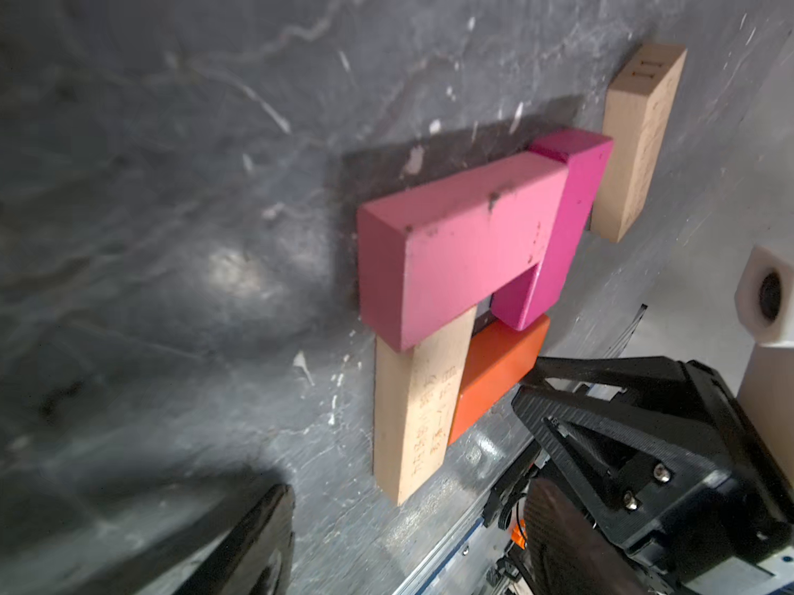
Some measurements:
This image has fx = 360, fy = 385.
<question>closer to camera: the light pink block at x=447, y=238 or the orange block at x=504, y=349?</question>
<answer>light pink block</answer>
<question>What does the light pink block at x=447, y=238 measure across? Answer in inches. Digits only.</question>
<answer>1.2</answer>
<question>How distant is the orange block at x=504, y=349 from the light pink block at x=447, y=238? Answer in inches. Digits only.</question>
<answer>2.8</answer>
